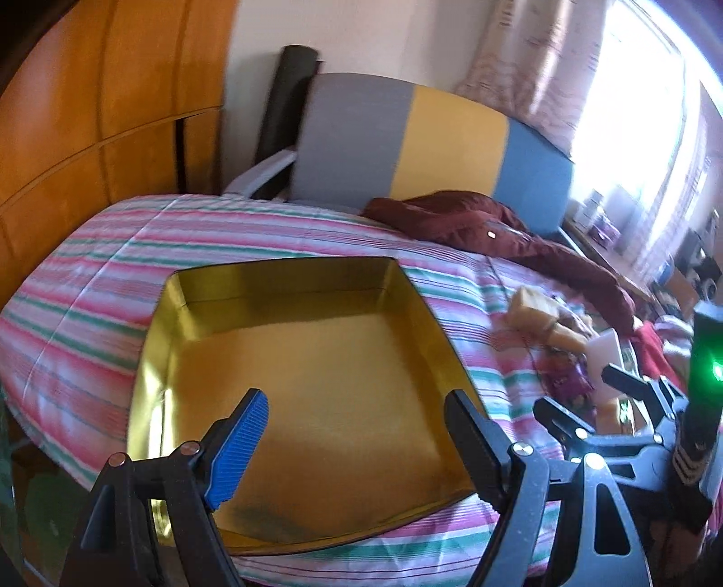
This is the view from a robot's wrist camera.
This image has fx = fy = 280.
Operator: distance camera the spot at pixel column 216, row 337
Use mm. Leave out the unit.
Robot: 274
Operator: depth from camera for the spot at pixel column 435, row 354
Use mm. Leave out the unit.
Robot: 276
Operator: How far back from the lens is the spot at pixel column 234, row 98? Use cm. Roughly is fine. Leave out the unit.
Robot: 94
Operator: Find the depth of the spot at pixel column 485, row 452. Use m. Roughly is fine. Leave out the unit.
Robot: 0.08
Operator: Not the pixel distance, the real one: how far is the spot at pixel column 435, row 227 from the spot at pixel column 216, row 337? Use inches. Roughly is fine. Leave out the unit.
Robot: 15
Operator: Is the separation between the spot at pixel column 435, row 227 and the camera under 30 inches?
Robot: yes
